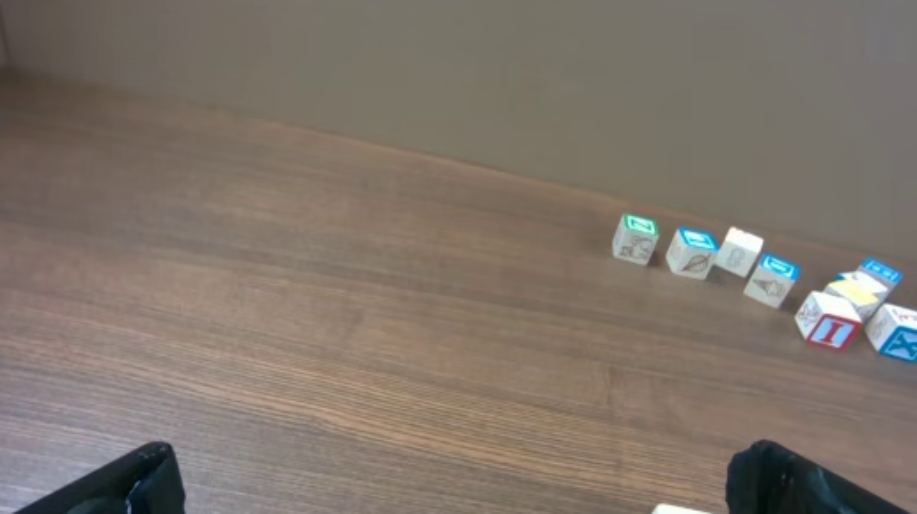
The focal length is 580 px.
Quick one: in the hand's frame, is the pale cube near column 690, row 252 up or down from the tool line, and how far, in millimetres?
Down 130 millimetres
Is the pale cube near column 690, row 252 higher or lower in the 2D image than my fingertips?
Higher
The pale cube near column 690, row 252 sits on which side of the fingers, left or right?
Right
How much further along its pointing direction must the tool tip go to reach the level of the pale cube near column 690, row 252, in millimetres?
374 millimetres
